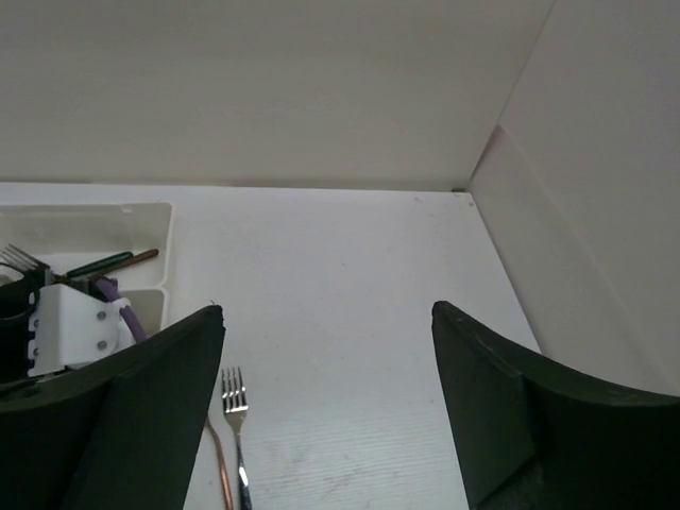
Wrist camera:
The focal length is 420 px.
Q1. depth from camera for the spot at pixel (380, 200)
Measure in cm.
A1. 74.1 centimetres

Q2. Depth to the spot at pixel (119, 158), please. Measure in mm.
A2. 649 millimetres

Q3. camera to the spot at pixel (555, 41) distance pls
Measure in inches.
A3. 21.8 inches

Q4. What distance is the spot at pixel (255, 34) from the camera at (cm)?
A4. 53.2 centimetres

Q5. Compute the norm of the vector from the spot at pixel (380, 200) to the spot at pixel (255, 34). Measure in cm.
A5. 33.1 centimetres

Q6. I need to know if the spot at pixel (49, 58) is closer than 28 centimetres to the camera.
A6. no

